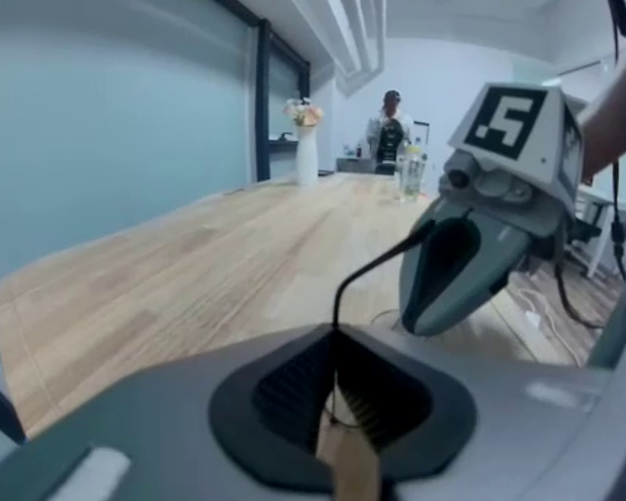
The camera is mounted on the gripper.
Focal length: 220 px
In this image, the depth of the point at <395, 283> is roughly 26.5 centimeters.
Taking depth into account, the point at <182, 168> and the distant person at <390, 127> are 214.5 centimeters apart.
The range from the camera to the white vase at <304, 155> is 82.8 centimeters.
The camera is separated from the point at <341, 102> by 247.8 centimeters.
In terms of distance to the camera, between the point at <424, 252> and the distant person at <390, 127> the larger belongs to the distant person at <390, 127>.
